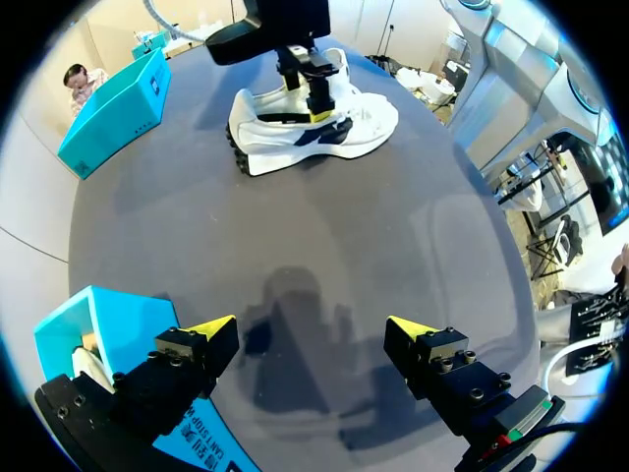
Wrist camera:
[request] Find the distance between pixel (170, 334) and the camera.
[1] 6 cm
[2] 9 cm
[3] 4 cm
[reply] 1
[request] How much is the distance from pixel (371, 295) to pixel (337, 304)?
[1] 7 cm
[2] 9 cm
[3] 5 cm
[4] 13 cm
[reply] 3
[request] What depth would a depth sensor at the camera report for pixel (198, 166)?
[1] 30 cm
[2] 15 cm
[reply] 1
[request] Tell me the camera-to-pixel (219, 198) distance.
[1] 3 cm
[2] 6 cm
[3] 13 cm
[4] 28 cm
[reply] 4
